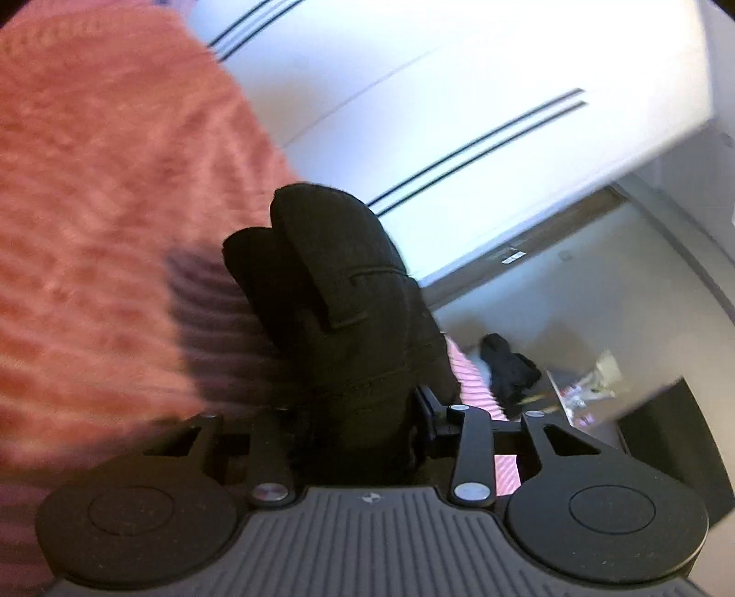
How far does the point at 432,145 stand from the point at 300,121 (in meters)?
0.55

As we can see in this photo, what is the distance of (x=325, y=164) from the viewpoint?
131.7 centimetres

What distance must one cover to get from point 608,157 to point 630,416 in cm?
151.2

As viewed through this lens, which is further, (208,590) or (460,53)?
(460,53)

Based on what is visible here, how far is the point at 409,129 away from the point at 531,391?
5.831ft

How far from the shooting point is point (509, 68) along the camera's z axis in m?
1.11

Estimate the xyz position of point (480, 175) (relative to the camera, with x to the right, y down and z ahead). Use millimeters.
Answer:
(481, -633, 1421)

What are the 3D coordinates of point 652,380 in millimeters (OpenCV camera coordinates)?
(1850, 424, 1722)

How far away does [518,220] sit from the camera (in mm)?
1590

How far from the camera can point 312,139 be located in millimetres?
1247

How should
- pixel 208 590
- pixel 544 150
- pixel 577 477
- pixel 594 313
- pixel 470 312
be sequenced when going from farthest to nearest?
pixel 470 312, pixel 594 313, pixel 544 150, pixel 577 477, pixel 208 590

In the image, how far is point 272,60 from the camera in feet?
3.28

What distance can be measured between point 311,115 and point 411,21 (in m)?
0.56

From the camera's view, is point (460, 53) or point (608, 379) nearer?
point (460, 53)

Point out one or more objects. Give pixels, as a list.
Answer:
- pink ribbed plush bedspread (101, 221)
- black fabric pants (340, 294)

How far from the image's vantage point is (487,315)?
2.87m

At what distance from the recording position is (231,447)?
0.09 meters

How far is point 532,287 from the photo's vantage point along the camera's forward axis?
2786 mm
